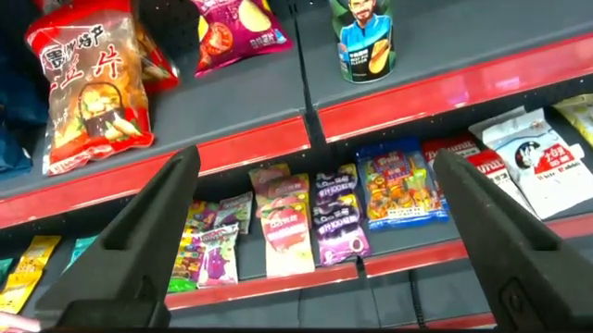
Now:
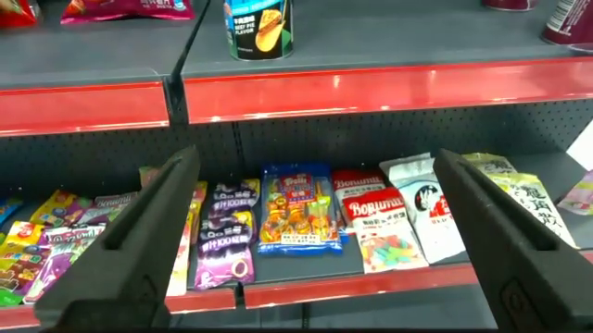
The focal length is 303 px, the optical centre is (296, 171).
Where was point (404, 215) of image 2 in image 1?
[506, 175]
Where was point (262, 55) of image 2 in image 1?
[374, 75]
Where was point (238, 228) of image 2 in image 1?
[346, 210]
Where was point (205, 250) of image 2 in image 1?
[322, 232]
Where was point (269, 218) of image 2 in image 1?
[372, 198]
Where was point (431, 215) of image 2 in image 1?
[536, 171]
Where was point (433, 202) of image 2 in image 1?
[536, 158]
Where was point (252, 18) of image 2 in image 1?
[365, 50]
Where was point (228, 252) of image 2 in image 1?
[343, 231]
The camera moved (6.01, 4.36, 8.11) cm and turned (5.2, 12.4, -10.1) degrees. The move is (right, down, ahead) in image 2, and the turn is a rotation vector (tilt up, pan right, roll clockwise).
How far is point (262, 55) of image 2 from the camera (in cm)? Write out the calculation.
Same point in image 1: (374, 75)
Lens distortion: small
With the camera's turn undone = (374, 75) rotated by (-5.2, -12.4, 10.1) degrees = (318, 116)
Parallax in y = 116 - 55 = 61 px
Pixels from centre = 116 - 171 = -55 px
Depth = (focal length * move down - pixels from centre * move ahead) / parallax = (303 * 4.36 - (-55) * 8.11) / 61 = (1321.08 - (-446.05)) / 61 = 1767.13 / 61 = 29.0 cm
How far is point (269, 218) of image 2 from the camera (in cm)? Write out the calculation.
Same point in image 1: (372, 198)
Lens distortion: small
With the camera's turn undone = (372, 198) rotated by (-5.2, -12.4, 10.1) degrees = (298, 232)
Parallax in x = 298 - 269 = 29 px
Pixels from centre = 298 - 296 = 2 px
Depth = (focal length * move right - pixels from centre * move ahead) / parallax = (303 * 6.01 - 2 * 8.11) / 29 = (1821.03 - 16.22) / 29 = 1804.81 / 29 = 62.2 cm
